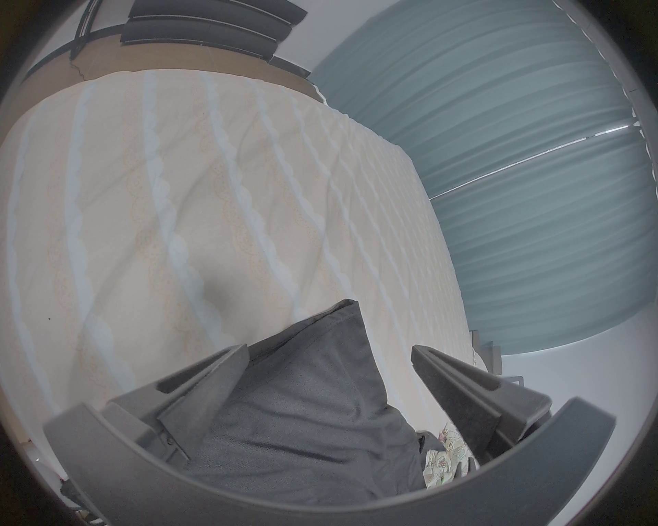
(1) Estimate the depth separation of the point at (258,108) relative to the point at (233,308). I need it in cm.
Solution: That's about 6.1 cm.
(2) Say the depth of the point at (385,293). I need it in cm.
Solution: Depth: 28.8 cm.
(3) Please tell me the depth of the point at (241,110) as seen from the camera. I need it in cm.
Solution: 17.1 cm or so.
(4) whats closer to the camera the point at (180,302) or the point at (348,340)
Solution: The point at (180,302) is in front.
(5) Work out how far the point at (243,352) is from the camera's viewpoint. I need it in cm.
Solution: The depth is 9.1 cm.
